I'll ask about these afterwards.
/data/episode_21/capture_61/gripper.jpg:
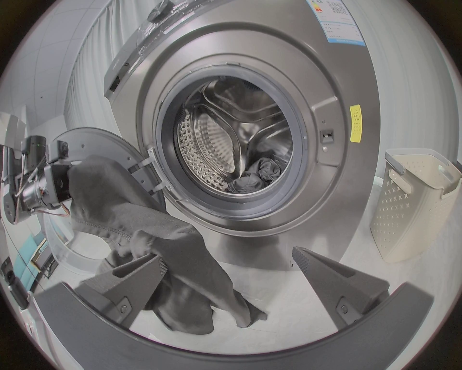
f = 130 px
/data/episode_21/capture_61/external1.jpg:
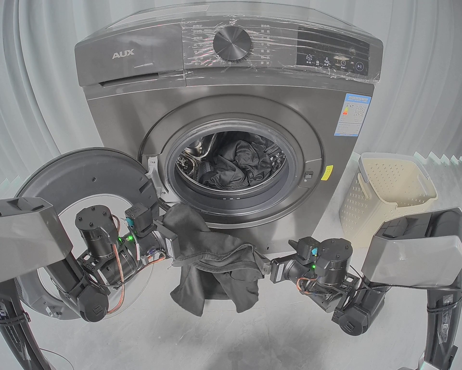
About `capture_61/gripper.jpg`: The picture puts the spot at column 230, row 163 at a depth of 57.6 cm.
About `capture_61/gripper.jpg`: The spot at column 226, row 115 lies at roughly 45.4 cm from the camera.
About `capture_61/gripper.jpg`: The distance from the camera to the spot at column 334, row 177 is 17.9 cm.
